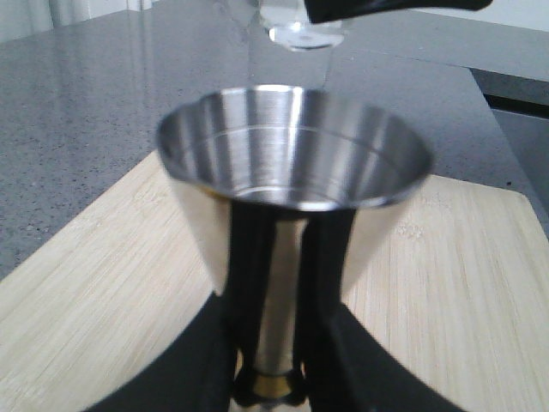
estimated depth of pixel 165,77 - 0.510 m.
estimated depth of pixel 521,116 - 0.742 m.
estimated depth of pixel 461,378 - 0.179 m.
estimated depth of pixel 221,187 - 0.093 m.
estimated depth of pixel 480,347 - 0.194 m.
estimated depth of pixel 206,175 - 0.088 m.
